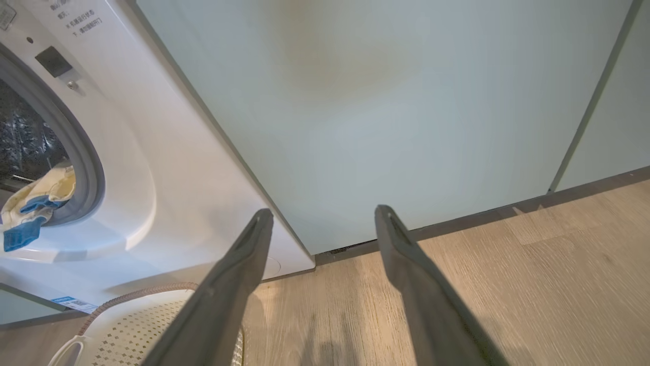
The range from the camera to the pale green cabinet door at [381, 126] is 28 cm.
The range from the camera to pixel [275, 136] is 27 cm.
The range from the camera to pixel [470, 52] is 23 cm.
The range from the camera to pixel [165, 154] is 27 cm.
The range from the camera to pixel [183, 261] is 43 cm.
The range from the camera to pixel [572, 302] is 36 cm.
